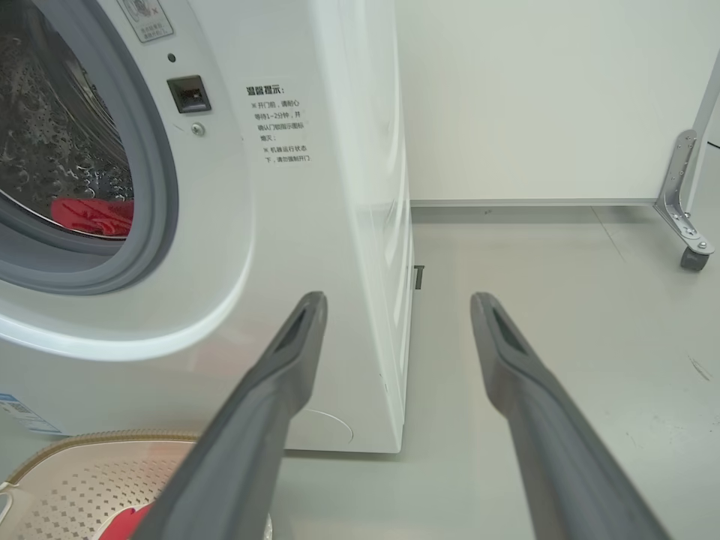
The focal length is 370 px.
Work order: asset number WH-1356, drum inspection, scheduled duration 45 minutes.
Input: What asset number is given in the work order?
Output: The asset number given is WH-1356.
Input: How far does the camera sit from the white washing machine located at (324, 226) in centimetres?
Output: 24.7 cm.
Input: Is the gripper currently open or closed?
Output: The gripper is open.
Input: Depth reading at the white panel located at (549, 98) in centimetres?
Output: 65.4 cm.
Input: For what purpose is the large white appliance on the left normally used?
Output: It is a washing machine, which is normally used for washing clothes and other fabrics.
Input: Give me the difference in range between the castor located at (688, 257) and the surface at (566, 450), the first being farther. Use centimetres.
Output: 58.5 cm.
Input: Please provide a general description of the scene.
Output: A white front-loading washing machine stands on a pale grey floor with its drum exposed and a red fabric item inside. A cream perforated basket containing something red is at the lower left, and two grey gripper fingers extend into view from the bottom. At the upper right is a white panel with a metal bracket and a castor at its base.
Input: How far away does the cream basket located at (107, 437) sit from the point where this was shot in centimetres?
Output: 39.7 cm.
